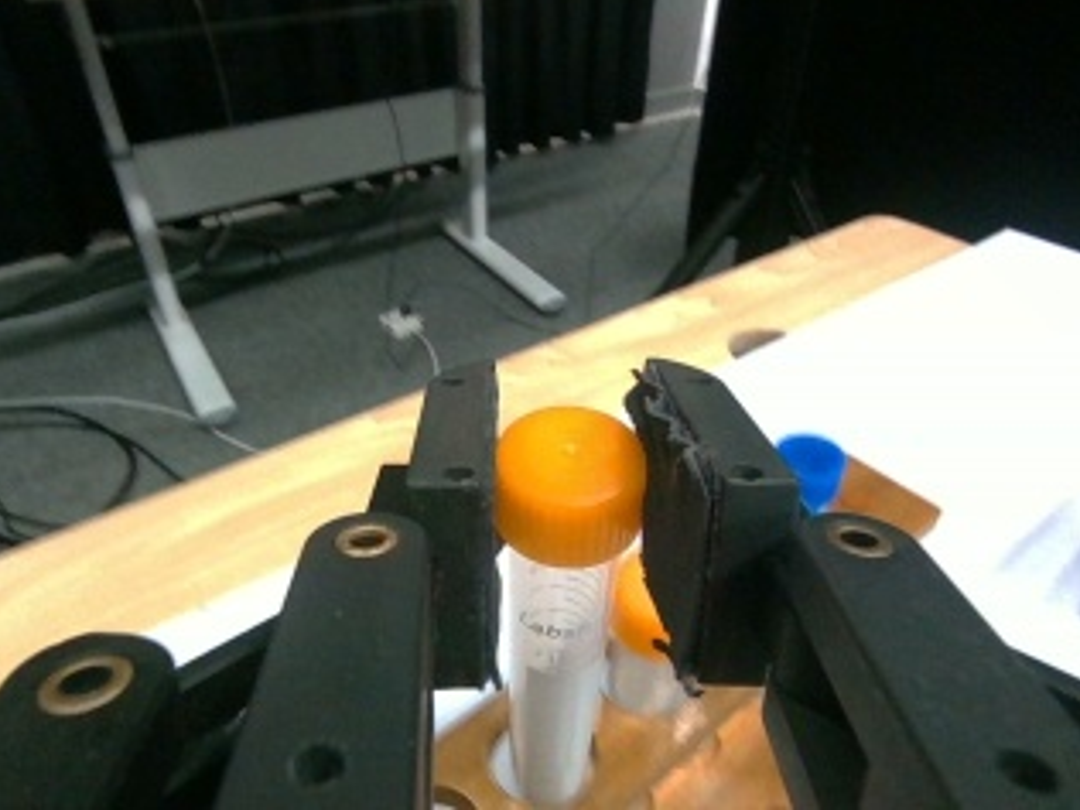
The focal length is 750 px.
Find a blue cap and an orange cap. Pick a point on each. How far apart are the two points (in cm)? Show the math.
Blue cap: at (815, 456), depth ≈ 17.4 cm
Orange cap: at (572, 459), depth ≈ 8.8 cm
Difference in the image plane ≈ 6.6 cm
Depth difference = 17.4 − 8.8 = 8.6 cm
Distance = √(difference in the image plane² + depth difference²) = √(6.6² + 8.6²) = 10.8 cm
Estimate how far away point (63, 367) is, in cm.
150.8
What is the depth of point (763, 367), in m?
0.416
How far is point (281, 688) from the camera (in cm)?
5.3
